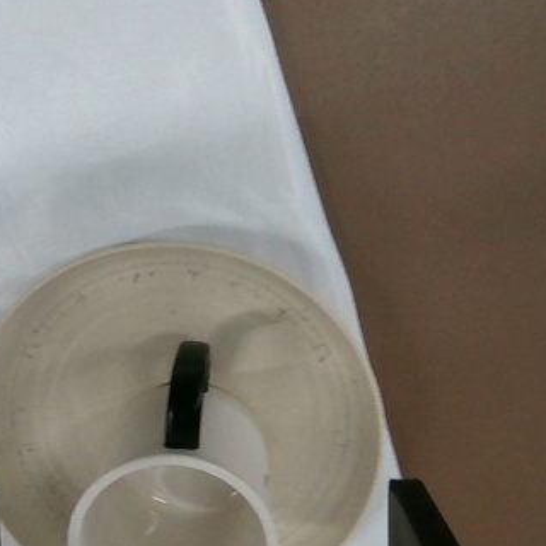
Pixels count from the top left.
aim check on the plate seen at x=72, y=355, tolerance 1 inch
Return a boolean.
=> false
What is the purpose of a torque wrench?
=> A torque wrench is used to tighten a fastener to a specified torque.
Ignoring left-right and up-down, how far ahead of the fingers along the gripper's pointing direction is the plate seen at x=72, y=355?
=> 8.2 inches
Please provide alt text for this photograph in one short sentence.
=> A mug rests on a round dish on a pale surface beside a brown area.
how far is the hand from the mug seen at x=174, y=541 at the finger tips
=> 9.1 inches
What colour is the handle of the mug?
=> The handle of the mug is black.
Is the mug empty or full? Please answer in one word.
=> Empty
